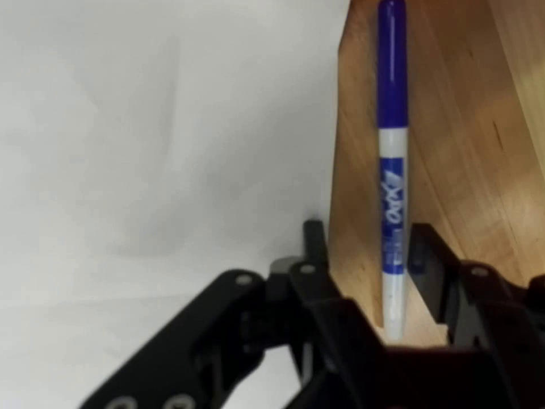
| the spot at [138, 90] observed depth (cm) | 15 |
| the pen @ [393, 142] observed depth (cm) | 16 |
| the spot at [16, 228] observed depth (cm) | 15 |
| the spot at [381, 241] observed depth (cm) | 18 |
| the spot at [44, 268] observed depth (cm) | 16 |
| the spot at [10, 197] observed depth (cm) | 15 |
